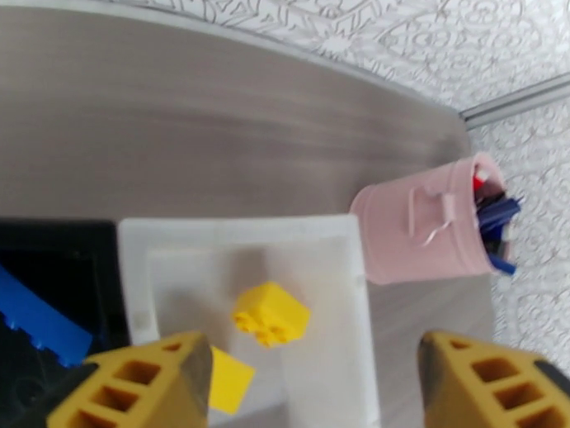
Counting objects from the left edge of the photo, would the blue lego near column 50, row 330 be counted before the small yellow lego near column 232, row 374?
1: yes 2: no
=> 1
Which would a vertical shutter slit moving right-to-left across the frame expose first, the small yellow lego near column 232, row 374 or the blue lego near column 50, row 330?
1: the blue lego 2: the small yellow lego
=> 2
If a grayscale depth render shows close things white and distant things black, which would be blacker, the blue lego near column 50, row 330 or the small yellow lego near column 232, row 374?
1: the blue lego 2: the small yellow lego
=> 2
A laser rangefinder at the camera fires one pulse that strikes both the small yellow lego near column 232, row 374 and the blue lego near column 50, row 330. Does the reflection off the small yellow lego near column 232, row 374 come back later?
1: yes 2: no
=> 1
